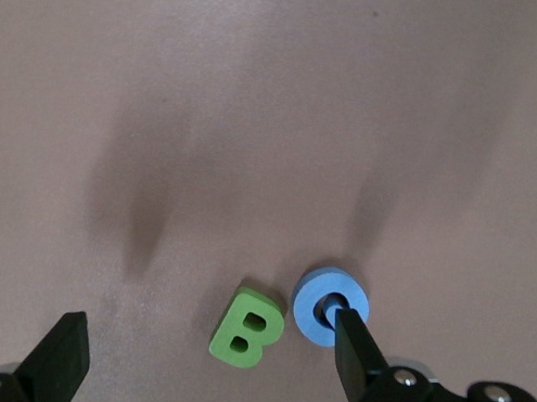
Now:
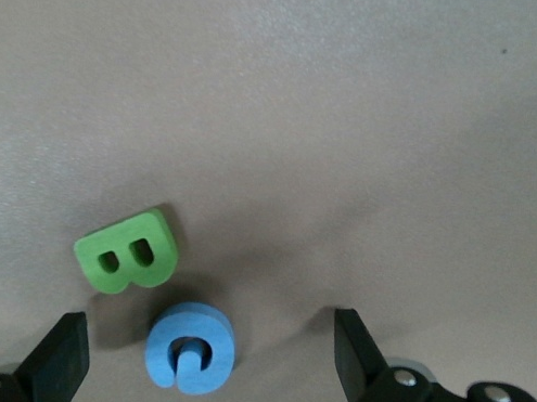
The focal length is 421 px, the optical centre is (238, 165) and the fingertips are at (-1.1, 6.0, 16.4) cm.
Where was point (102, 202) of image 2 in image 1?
[203, 309]
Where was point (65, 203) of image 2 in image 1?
[181, 328]
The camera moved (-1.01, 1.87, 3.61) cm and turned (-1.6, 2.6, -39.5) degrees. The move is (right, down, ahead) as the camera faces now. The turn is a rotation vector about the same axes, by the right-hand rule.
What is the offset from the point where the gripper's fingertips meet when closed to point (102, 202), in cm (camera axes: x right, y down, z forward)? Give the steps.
Match in image 1: (203, 309)
Lens distortion: small
With the camera's turn undone = (203, 309) rotated by (1.6, -2.6, 39.5) degrees = (105, 237)
Shift in y = 237 - 202 = 35 px
Pixels from centre = 237 - 165 = 72 px
Depth = (focal length * move down - pixels from centre * move ahead) / shift = (421 * 1.87 - 72 * 3.61) / 35 = (787.27 - 259.92) / 35 = 527.35 / 35 = 15.1 cm
Right of the camera = (x - centre x) * depth / focal length = (102 - 238) * 15.1 / 421 = -4.9 cm
Down from the camera = (y - centre y) * depth / focal length = (202 - 165) * 15.1 / 421 = 1.3 cm
Offset = (right, down, depth) - fingertips = (-4.9, 1.3, 15.1) - (-1.1, 6.0, 16.4) = (-3.8, -4.7, -1.3) cm
Is that point where the fingertips would close? no
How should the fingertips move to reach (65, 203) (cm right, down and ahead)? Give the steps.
Match in image 1: (181, 328)
Lens distortion: small
With the camera's turn undone = (181, 328) rotated by (1.6, -2.6, 39.5) degrees = (76, 238)
Shift in y = 238 - 203 = 35 px
Pixels from centre = 238 - 165 = 73 px
Depth = (focal length * move down - pixels from centre * move ahead) / shift = (421 * 1.87 - 73 * 3.61) / 35 = (787.27 - 263.53) / 35 = 523.74 / 35 = 15.0 cm
Right of the camera = (x - centre x) * depth / focal length = (65 - 238) * 15.0 / 421 = -6.2 cm
Down from the camera = (y - centre y) * depth / focal length = (203 - 165) * 15.0 / 421 = 1.4 cm
Offset = (right, down, depth) - fingertips = (-6.2, 1.4, 15.0) - (-1.1, 6.0, 16.4) = (-5.1, -4.6, -1.4) cm
Is that point where the fingertips would close? no
